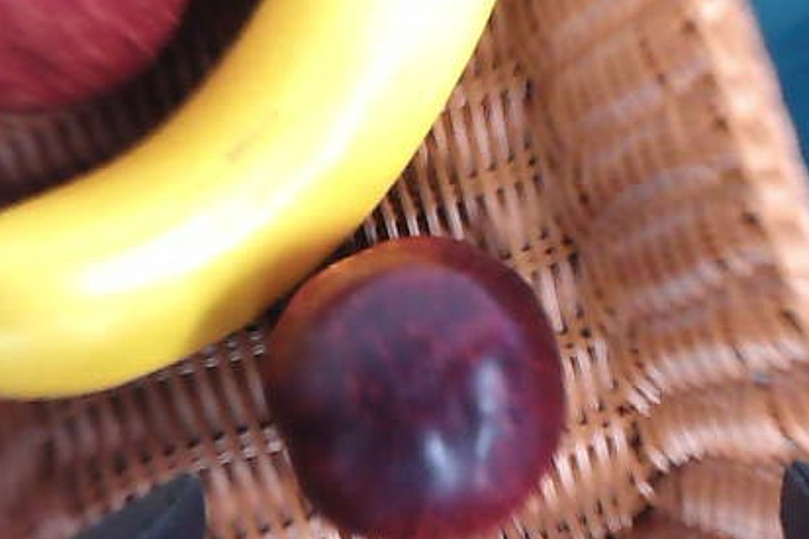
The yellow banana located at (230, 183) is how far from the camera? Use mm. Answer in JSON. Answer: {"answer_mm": 168}
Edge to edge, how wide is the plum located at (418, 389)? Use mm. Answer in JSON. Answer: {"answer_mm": 54}
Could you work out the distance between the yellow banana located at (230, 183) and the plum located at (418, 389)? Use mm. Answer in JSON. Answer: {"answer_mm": 55}
